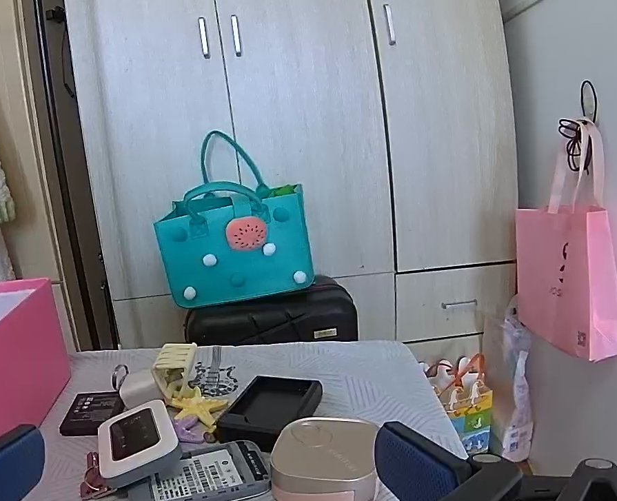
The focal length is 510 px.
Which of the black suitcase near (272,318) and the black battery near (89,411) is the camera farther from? The black suitcase.
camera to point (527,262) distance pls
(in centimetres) That's 108.0 cm.
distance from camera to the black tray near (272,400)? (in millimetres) That's 415 mm.
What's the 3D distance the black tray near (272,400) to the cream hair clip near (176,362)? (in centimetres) It's about 8.8 cm.
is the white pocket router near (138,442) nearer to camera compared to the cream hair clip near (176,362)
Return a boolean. true
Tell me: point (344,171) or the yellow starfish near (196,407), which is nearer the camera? The yellow starfish near (196,407), I think.
